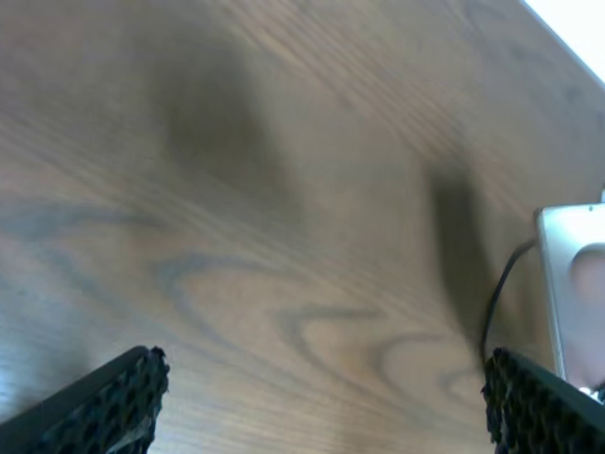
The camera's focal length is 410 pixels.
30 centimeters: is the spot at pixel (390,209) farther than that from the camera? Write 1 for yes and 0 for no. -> 1
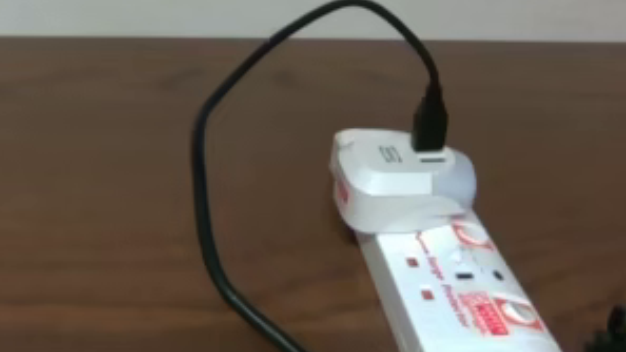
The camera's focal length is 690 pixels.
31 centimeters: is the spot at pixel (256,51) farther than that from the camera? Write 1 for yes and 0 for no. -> 1
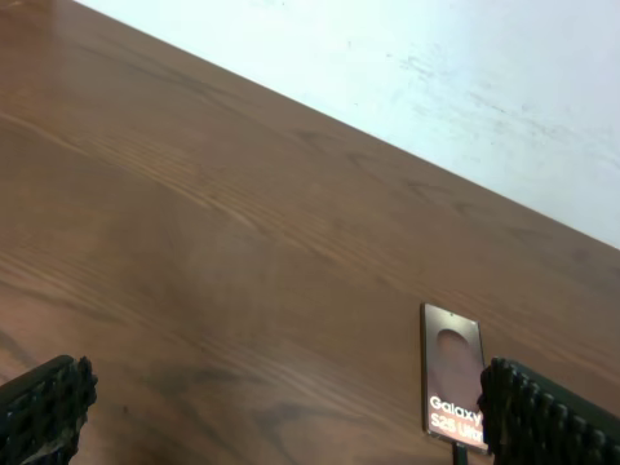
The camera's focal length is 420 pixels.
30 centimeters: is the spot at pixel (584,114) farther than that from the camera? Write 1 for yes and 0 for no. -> 1
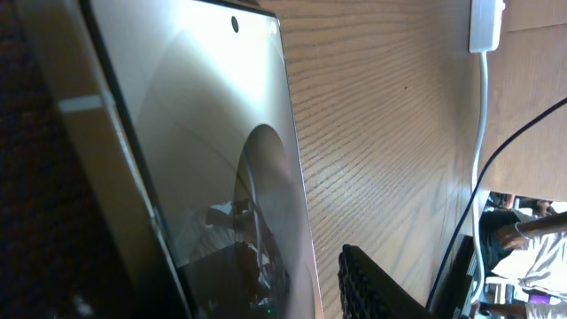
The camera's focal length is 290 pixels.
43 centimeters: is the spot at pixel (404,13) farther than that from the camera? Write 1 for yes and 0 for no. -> 0
